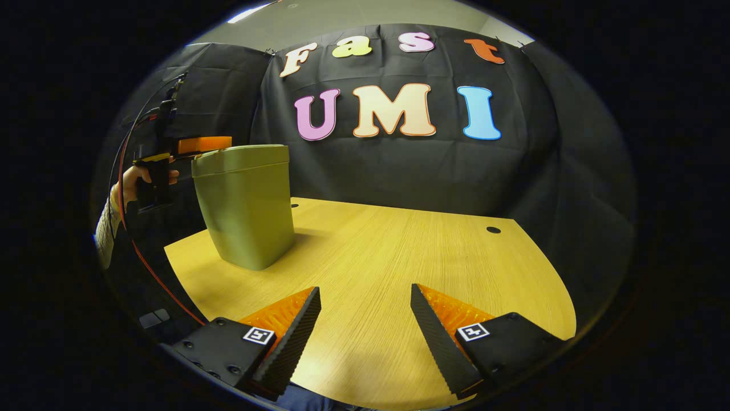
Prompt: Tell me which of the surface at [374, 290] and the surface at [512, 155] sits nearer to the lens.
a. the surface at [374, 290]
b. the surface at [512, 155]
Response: a

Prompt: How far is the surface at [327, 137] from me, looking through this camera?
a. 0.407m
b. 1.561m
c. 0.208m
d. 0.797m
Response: d

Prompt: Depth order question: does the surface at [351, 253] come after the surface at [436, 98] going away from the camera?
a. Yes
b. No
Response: b

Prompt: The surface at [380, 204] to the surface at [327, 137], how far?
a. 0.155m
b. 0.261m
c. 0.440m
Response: c

